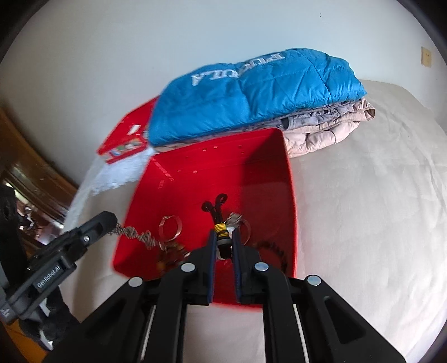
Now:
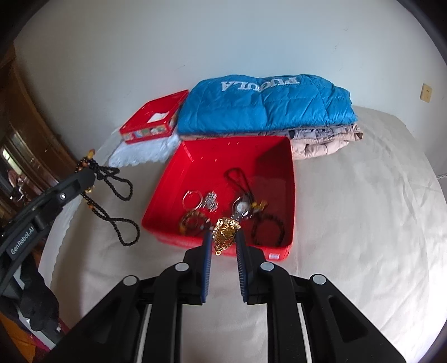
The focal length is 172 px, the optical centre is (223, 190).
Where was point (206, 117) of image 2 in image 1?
[177, 120]
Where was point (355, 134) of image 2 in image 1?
[366, 111]
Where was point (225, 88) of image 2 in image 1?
[197, 81]
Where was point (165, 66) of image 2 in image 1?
[135, 73]
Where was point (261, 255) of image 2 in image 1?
on the gripper
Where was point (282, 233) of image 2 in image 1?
[284, 265]
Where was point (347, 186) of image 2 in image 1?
[368, 183]
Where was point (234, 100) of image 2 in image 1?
[206, 93]
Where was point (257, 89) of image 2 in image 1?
[234, 75]
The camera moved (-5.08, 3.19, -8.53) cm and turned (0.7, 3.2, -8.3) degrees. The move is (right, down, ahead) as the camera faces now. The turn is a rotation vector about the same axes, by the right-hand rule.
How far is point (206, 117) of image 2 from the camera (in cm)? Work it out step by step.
Match in image 1: (177, 120)
Lens distortion: too large to triangulate
Depth by eye ~ 40.8 cm
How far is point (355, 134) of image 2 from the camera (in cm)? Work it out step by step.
Match in image 1: (366, 111)
Lens distortion: too large to triangulate
Depth by eye ~ 33.6 cm
